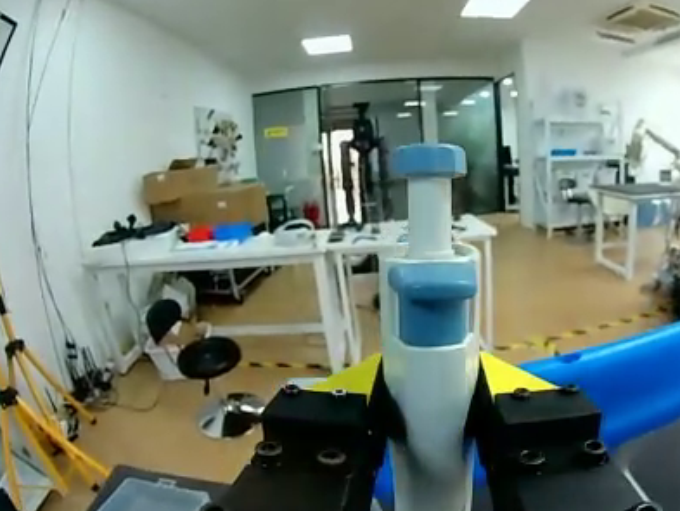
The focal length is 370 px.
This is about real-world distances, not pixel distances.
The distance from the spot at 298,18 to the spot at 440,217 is 12.9 feet.
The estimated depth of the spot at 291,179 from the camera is 19.1 feet.
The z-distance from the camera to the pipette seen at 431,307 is 0.3 feet.
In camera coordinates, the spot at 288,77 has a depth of 17.6 feet.
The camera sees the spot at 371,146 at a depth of 9.6 feet.
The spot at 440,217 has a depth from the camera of 0.3 feet.
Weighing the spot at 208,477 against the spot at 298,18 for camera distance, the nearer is the spot at 208,477.
